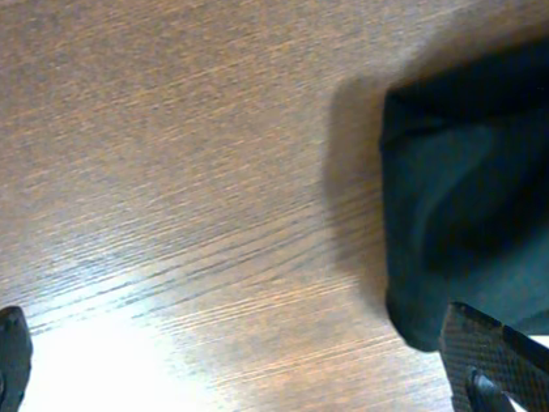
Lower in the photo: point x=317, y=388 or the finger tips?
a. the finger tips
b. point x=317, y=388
b
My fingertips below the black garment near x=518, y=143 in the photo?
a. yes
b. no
a
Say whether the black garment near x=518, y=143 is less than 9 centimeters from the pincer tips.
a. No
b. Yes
a
